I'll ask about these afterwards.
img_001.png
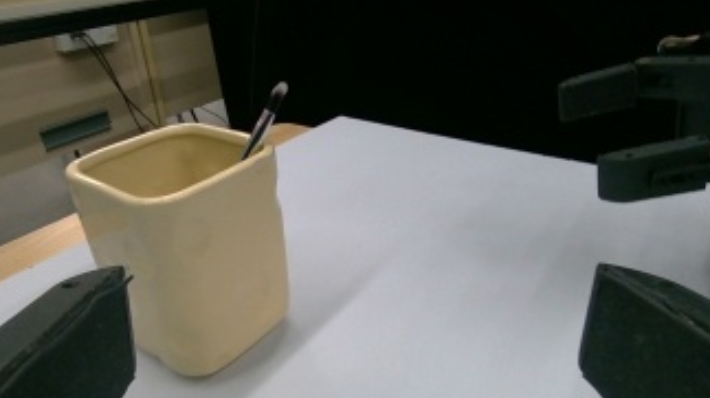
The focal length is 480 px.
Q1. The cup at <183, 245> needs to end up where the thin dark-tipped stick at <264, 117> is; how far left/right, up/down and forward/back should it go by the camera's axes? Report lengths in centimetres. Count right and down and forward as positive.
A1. [3.3, -6.1, 2.3]

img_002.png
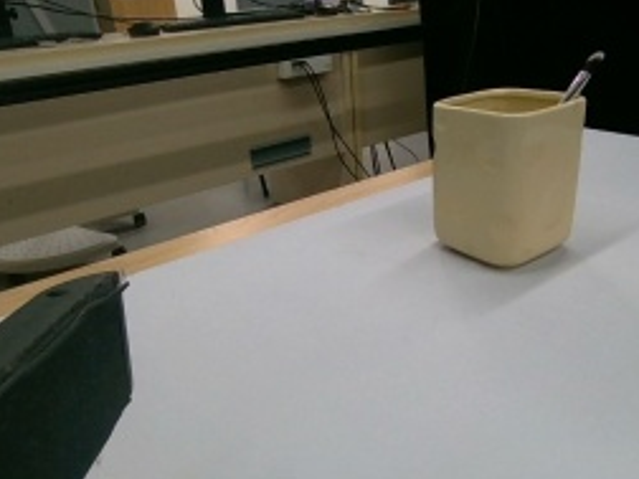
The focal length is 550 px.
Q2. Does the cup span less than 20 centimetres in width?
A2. yes

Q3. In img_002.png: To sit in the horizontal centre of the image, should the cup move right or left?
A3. left

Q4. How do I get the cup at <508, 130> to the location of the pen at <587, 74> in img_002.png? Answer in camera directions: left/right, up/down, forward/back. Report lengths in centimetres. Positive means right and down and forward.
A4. [6.1, -4.4, 2.6]

